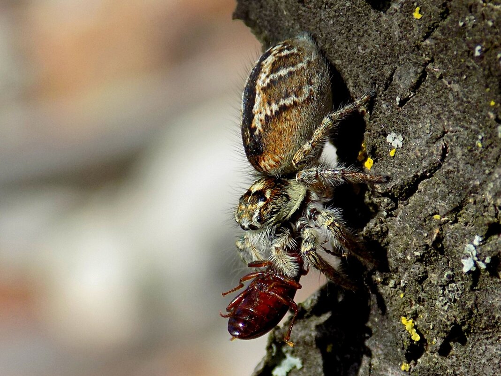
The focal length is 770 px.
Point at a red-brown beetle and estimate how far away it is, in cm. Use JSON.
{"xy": [262, 303], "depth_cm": 3.4}
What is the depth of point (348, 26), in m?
0.034
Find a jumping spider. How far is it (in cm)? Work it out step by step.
Pixel: (295, 162)
Edges: (289, 39), (299, 272)
Size in the image = √((299 - 289)² + (272 - 39)²) = 233 px
Physical size ≈ 1.1 cm
Distance = focal length · physical size / size in the image = 770 · 1.1 / 233 = 3.6 cm
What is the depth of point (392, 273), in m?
0.033
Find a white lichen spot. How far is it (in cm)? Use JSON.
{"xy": [474, 257], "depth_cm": 3.1}
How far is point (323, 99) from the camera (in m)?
0.036
